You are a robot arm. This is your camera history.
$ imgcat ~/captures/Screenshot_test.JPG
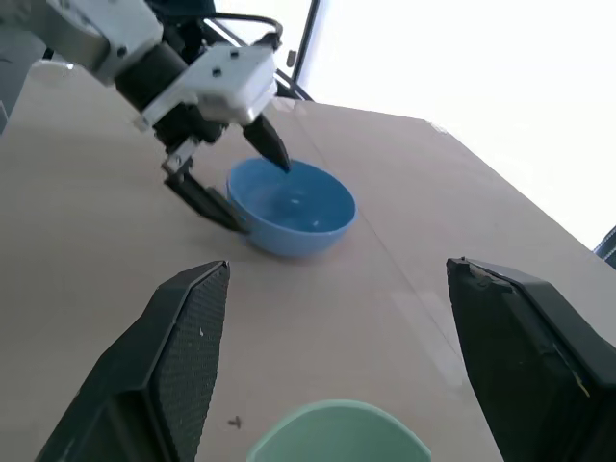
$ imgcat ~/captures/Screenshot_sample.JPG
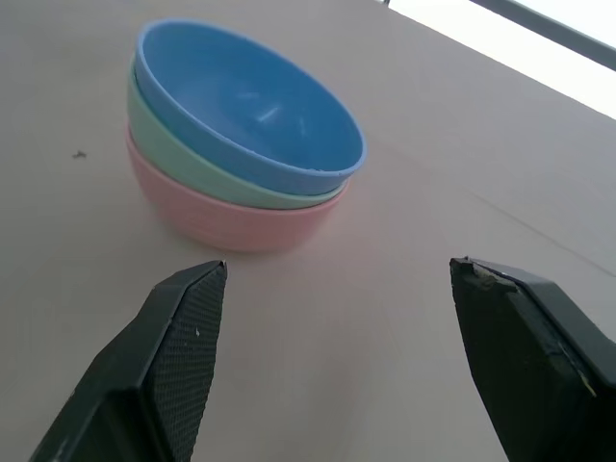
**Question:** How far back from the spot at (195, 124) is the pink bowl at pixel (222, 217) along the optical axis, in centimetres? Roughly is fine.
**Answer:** around 3 centimetres

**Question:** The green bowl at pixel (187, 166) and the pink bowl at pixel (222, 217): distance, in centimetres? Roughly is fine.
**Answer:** around 3 centimetres

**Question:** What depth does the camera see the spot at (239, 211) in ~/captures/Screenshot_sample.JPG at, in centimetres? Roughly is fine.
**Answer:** around 19 centimetres

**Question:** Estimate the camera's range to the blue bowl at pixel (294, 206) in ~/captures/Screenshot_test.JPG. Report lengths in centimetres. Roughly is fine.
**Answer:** around 42 centimetres

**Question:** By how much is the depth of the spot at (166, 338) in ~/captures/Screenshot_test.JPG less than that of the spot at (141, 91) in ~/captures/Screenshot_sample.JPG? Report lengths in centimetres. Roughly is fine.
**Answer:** 12 centimetres

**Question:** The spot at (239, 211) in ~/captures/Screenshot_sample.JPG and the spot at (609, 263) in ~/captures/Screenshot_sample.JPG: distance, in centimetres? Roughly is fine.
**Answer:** around 38 centimetres

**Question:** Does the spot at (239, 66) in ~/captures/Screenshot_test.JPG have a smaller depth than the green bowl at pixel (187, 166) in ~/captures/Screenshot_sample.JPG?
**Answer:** no

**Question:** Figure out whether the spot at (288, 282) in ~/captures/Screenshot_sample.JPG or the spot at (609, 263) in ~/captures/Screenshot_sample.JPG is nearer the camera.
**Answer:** the spot at (288, 282) in ~/captures/Screenshot_sample.JPG

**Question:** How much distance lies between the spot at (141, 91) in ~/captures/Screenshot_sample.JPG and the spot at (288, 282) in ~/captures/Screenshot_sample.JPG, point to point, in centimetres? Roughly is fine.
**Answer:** around 14 centimetres

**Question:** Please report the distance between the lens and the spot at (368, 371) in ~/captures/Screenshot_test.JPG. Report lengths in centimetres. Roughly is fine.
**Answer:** around 31 centimetres

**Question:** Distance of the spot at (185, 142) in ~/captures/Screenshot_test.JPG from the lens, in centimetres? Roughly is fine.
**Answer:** around 26 centimetres

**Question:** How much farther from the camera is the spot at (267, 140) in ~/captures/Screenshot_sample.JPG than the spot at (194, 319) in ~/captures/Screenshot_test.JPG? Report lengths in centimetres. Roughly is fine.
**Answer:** 20 centimetres

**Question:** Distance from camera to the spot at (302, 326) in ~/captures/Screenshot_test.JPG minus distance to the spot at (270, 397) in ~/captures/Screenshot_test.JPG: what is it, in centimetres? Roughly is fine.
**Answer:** around 6 centimetres

